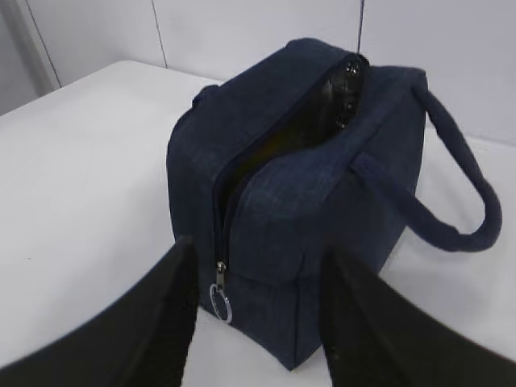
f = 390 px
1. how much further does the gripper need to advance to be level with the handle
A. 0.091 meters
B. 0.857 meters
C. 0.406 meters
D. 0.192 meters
A.
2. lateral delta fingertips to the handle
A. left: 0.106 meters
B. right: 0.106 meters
B.
